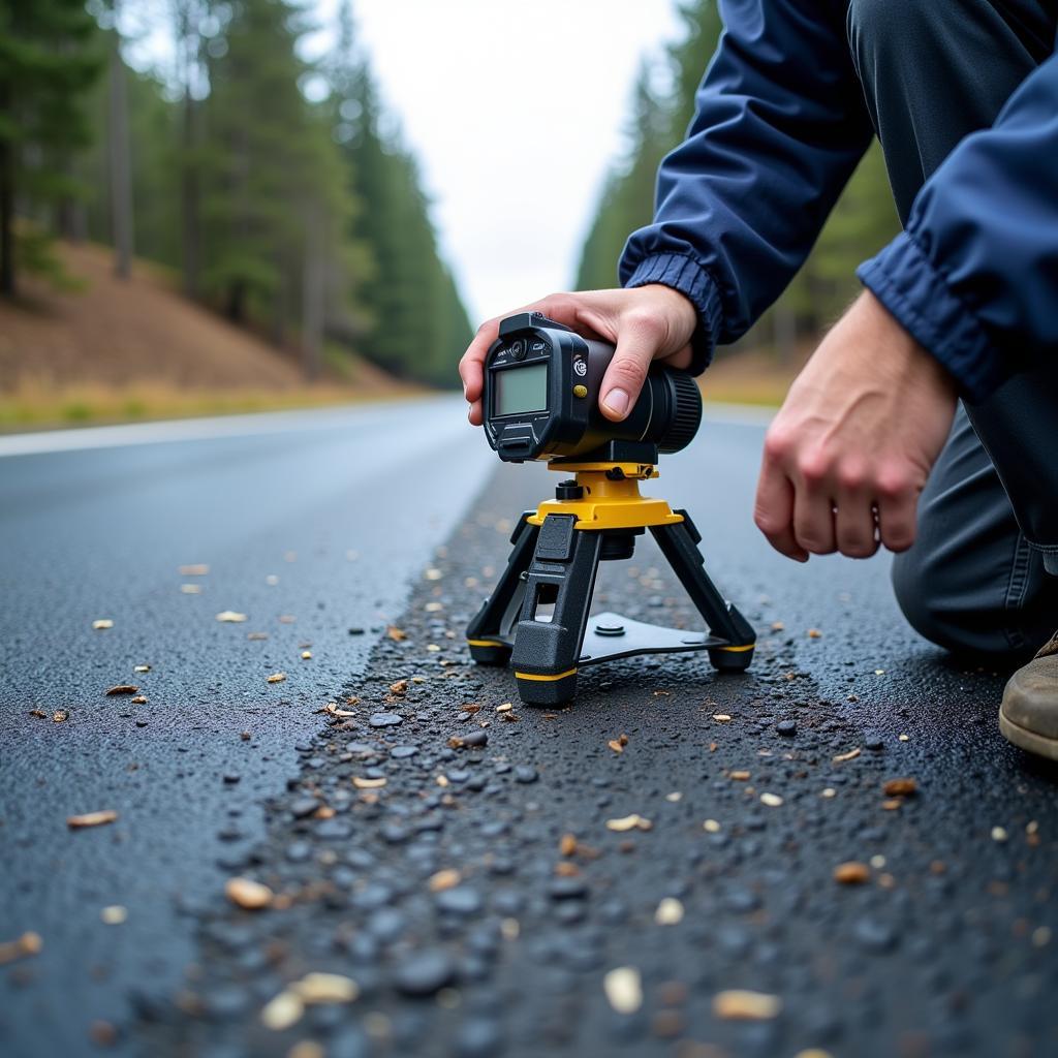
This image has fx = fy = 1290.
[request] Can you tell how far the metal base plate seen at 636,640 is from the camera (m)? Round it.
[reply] I'd estimate 0.97 m.
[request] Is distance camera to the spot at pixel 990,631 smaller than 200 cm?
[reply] Yes.
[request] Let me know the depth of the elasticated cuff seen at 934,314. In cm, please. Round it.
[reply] Roughly 66 cm.
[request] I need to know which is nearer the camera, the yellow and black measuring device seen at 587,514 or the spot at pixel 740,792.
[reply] Closer: the spot at pixel 740,792
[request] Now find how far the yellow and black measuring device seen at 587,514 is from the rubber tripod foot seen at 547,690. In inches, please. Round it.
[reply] About 5 in, straight-line.
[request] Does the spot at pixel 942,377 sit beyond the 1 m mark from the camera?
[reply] No.
